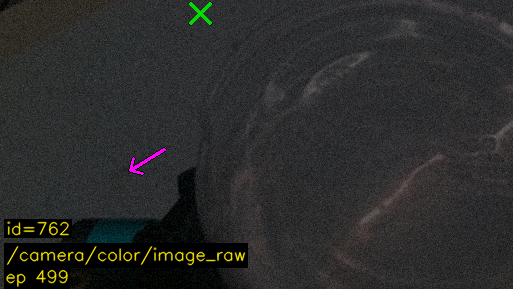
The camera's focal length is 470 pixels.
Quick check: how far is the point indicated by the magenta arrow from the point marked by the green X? 13.0 cm
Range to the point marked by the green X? 34.6 cm
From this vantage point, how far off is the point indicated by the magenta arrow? 28.0 cm
